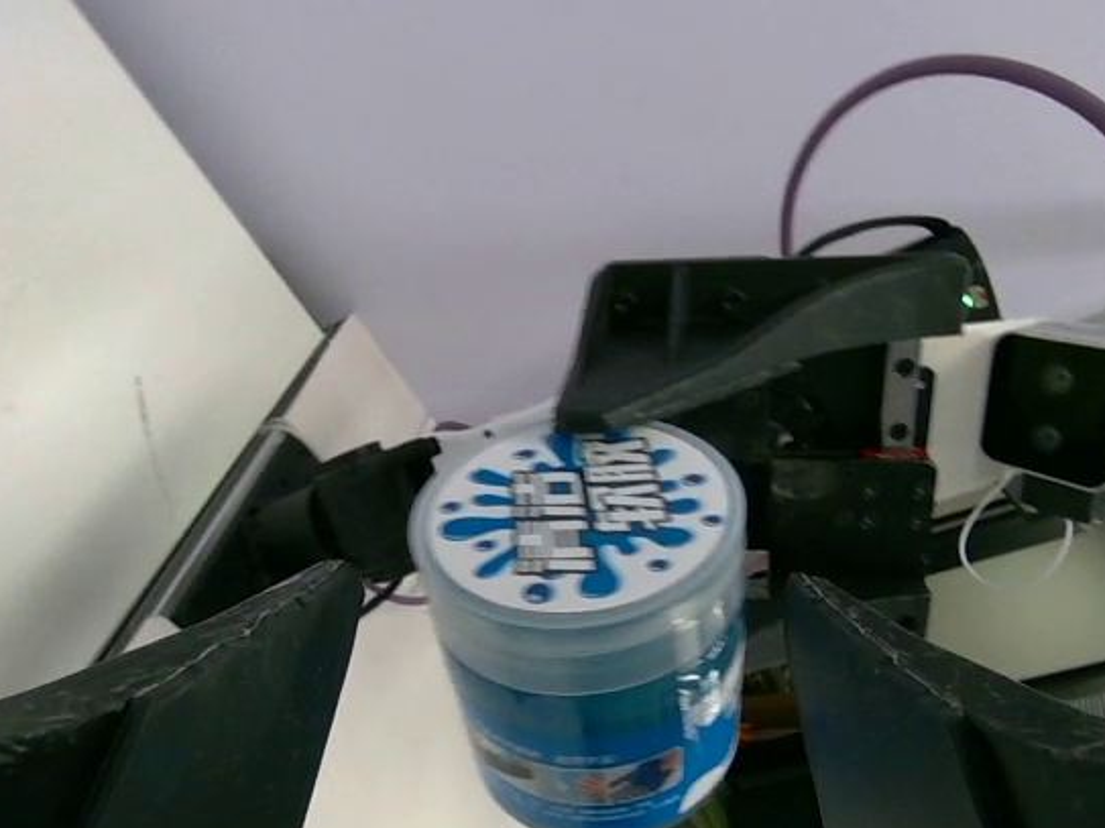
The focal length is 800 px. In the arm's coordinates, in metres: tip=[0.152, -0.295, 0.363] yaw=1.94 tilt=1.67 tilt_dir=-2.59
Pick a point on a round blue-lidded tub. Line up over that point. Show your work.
Round blue-lidded tub: pixel (578, 558)
Spot straight below the gripper: (565, 584)
Gap right in the picture ≈ -0.006 m
Gap up in the picture ≈ -0.002 m
Picture right, in the arm's axes = (cos(yaw), sin(yaw)) = (cos(1.94), sin(1.94)) = (-0.361, 0.933)
Picture up, in the arm's axes = (-sin(yaw), cos(yaw)) = (-0.933, -0.361)
Move = gap right × picture right + gap up × picture up = -0.006 × (-0.361, 0.933) + (-0.002) × (-0.933, -0.361) = (0.004, -0.005) m
New position = tip + move = (0.152, -0.295) + (0.004, -0.005) = (0.156, -0.300) m
Distance to move = √(0.004² + (-0.005)²) = 0.006 m
Already lined up (within 0.02 m)? 0.006 < 0.02, so yes
